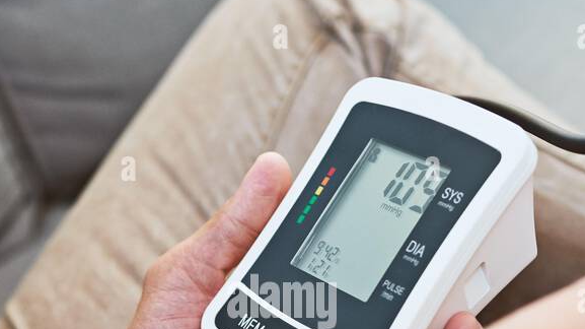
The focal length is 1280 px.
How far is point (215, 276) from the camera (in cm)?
50.6
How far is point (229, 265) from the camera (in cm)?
50.9
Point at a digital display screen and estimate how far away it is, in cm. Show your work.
Location: (369, 218)
Edge pixels: (322, 280), (417, 156)
Apparent span = sqrt((417 - 322)^2 + (280 - 156)^2) = 156 px
Physical span: about 5.8 cm
Distance from the camera = focal length * physical span / apparent span = 1280 * 5.8 / 156 = 47.6 cm
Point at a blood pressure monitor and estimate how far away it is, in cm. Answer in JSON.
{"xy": [377, 245], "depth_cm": 47.5}
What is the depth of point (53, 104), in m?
0.70
